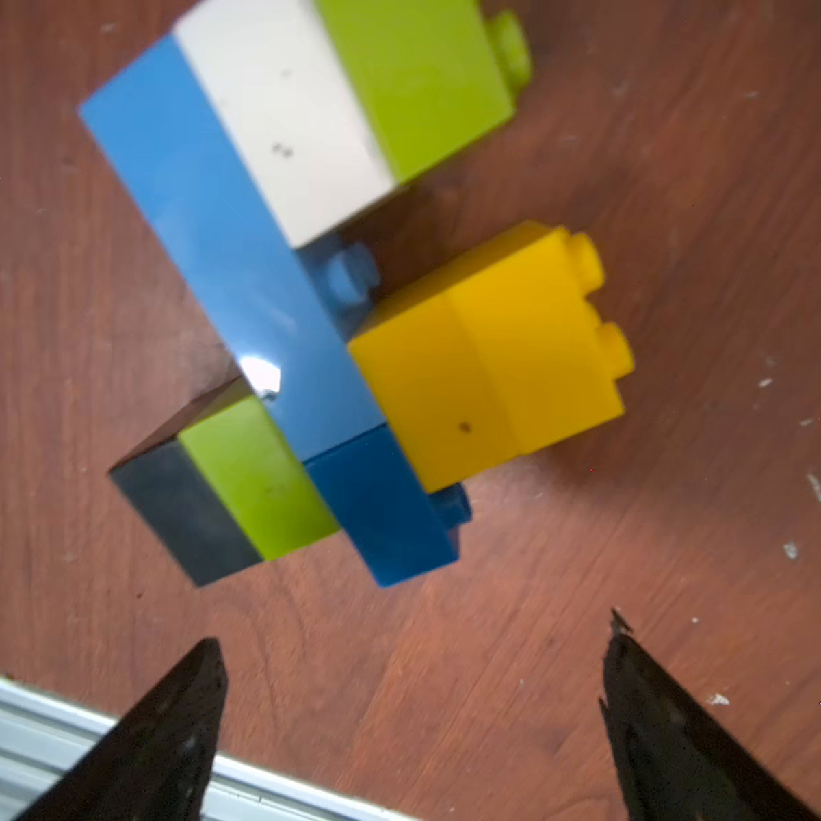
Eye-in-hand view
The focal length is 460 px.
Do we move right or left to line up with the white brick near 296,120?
From what I can see, left.

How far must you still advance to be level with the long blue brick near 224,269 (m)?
Close to 0.014 meters.

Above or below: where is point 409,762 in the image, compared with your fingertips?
In the image, point 409,762 is below the fingertips.

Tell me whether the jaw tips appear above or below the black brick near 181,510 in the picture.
The jaw tips appear below the black brick near 181,510 in the picture.

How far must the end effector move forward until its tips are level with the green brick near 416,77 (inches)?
Approximately 0.6 inches.

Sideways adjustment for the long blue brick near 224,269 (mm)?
For the long blue brick near 224,269: 34 millimeters to the left.

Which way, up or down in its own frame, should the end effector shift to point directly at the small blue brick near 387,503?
In the gripper's own frame, pointing straight at the small blue brick near 387,503 requires the gripper to move up.

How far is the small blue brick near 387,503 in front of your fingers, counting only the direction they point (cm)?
It's 0.7 centimeters.

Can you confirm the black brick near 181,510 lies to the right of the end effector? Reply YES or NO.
NO

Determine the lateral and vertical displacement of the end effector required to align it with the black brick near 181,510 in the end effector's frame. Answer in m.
The sideways and vertical offset from the gripper's axis to the black brick near 181,510 is 0.050 meters to the left and 0.029 meters up.

